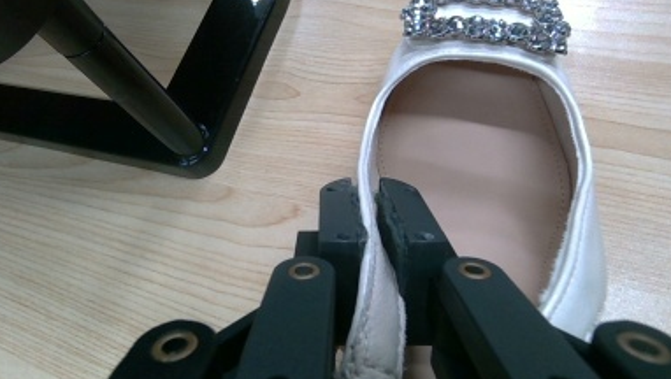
The camera sees the point at column 538, row 195 at a depth of 0.149 meters.
The point at column 371, row 99 is more remote from the camera than the point at column 577, row 344 by 0.121 meters.
The direct distance between the point at column 16, row 39 and the point at column 165, row 223 works out to 0.092 meters.
Depth-wise, the point at column 482, row 132 exceeds the point at column 478, row 285 by 0.095 meters.
Between the point at column 165, row 223 and the point at column 16, row 39, the greater distance from the camera belongs to the point at column 165, row 223.
The actual distance between the point at column 478, row 285 and the point at column 371, row 99 is close to 0.128 meters.
